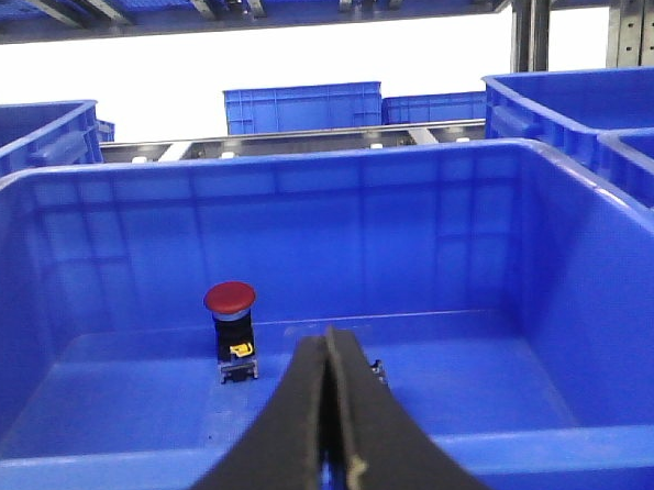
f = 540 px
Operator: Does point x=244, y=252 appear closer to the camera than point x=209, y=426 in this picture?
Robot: no
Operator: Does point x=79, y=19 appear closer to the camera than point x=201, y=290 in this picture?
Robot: no
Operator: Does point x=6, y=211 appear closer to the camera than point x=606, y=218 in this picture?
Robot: no
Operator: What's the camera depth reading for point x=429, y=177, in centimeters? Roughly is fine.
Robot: 44 cm
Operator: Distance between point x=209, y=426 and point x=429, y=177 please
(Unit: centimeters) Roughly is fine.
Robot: 26 cm
